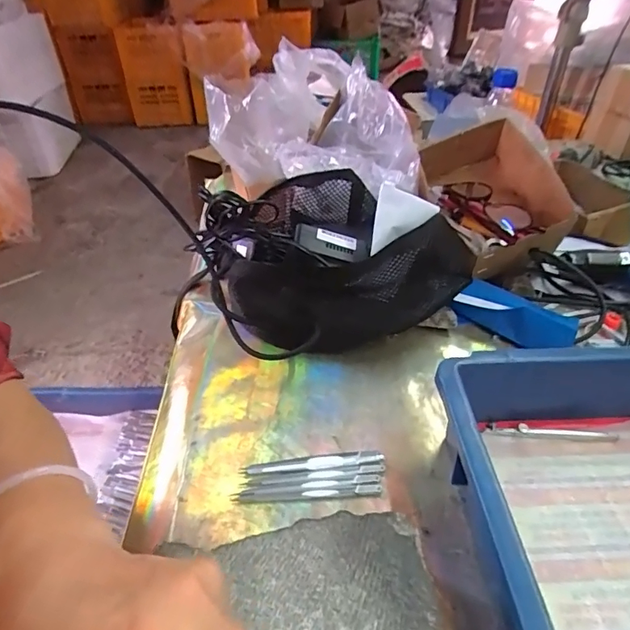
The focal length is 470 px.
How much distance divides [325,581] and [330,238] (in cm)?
30.5

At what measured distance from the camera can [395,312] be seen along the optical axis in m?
0.433

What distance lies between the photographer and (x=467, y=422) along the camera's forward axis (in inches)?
11.76

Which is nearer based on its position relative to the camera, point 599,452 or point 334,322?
point 599,452

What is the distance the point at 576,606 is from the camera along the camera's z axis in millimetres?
279

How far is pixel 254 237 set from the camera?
0.472m

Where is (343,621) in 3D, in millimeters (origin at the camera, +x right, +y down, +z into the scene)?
(14, 151, 230)

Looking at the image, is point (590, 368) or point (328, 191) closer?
point (590, 368)

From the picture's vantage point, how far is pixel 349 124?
54.5 centimetres

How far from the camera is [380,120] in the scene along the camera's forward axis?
0.521 meters

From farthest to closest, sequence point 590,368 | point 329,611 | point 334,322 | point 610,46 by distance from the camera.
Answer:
point 610,46 → point 334,322 → point 590,368 → point 329,611

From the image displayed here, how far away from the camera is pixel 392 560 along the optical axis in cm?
25.1

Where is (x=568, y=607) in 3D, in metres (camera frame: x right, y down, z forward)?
(0.152, 0.176, 0.279)

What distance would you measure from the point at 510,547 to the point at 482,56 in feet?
7.504

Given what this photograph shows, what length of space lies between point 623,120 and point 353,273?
0.711 metres

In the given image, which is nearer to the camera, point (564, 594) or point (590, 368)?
point (564, 594)

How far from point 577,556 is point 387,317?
227 millimetres

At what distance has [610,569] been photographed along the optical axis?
29.5 centimetres

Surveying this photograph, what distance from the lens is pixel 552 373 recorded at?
34.8 cm

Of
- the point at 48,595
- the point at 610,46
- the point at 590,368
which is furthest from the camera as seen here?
the point at 610,46

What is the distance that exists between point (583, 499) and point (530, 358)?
10.5 cm

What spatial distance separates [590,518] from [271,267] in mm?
312

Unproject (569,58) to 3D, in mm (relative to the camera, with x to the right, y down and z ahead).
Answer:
(588, -592, 1073)
